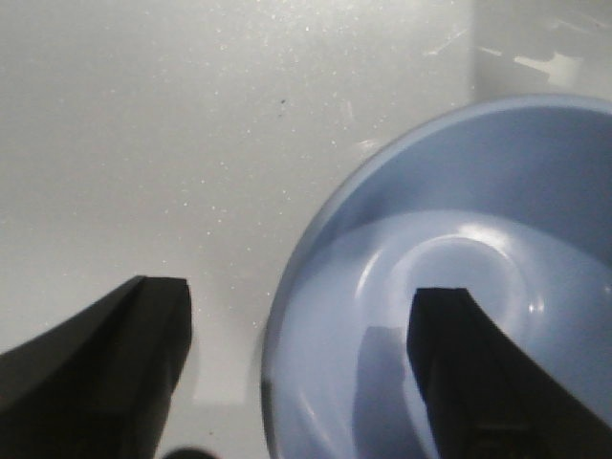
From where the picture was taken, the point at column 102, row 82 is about 16.6cm away.
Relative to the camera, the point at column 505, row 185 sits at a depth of 15.6cm.
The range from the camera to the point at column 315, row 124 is 16.8cm.
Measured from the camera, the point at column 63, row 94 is 16.5cm away.
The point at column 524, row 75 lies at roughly 16.9cm from the camera.
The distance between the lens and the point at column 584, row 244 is 16.5cm.
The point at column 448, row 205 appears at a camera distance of 16.2cm.
